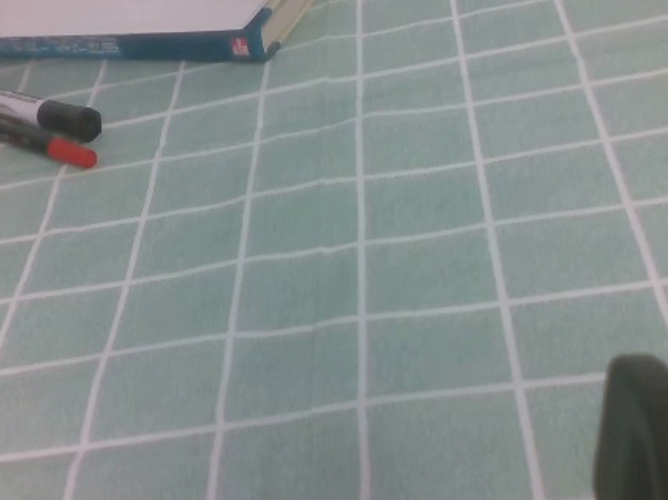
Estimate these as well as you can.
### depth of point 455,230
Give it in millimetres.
341 mm

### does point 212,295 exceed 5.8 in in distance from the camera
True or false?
true

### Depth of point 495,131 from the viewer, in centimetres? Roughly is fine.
38 cm

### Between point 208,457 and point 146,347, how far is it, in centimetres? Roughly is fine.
6 cm

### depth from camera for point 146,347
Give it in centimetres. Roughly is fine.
33 cm

